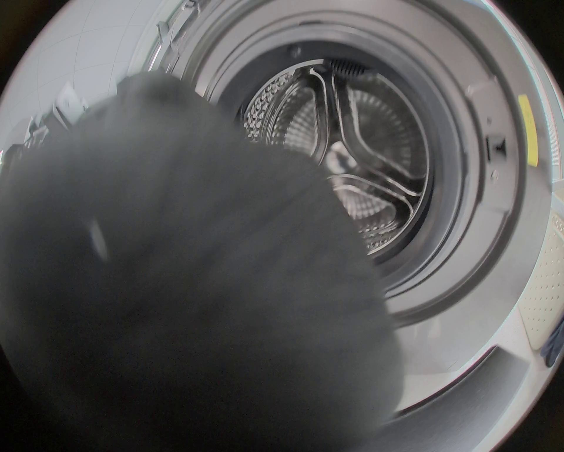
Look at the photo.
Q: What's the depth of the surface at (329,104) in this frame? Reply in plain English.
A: The camera sees the surface at (329,104) at a depth of 12.4 inches.
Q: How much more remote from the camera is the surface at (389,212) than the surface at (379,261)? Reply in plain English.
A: Subtracting the depth of the surface at (379,261) from that of the surface at (389,212) gives 6.8 inches.
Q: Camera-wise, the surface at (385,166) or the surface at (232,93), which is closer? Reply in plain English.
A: The surface at (385,166) and the surface at (232,93) differ in depth, and the closer of them is the surface at (232,93).
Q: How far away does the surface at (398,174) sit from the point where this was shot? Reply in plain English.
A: The camera is separated from the surface at (398,174) by 12.4 inches.
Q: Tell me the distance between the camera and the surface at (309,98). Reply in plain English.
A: The range from the camera to the surface at (309,98) is 13.5 inches.
